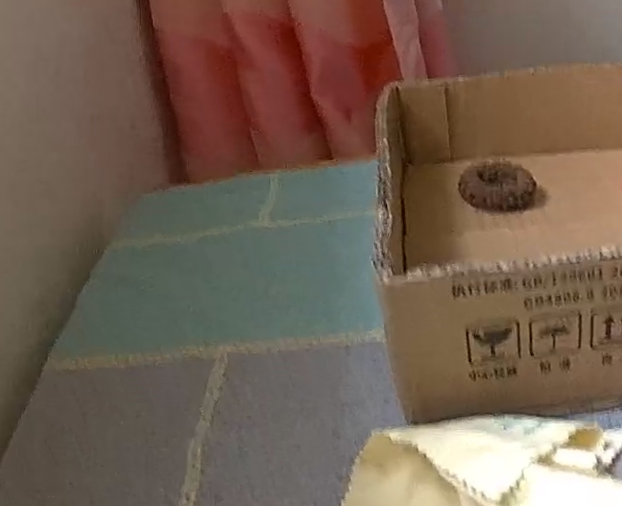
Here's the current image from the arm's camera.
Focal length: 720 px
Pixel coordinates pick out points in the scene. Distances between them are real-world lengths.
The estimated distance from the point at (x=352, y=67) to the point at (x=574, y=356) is 558 mm.
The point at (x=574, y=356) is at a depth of 261 mm.
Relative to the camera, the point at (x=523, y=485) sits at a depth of 206 mm.
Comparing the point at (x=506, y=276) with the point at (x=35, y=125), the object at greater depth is the point at (x=35, y=125).
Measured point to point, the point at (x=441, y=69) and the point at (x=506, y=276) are 720 mm apart.
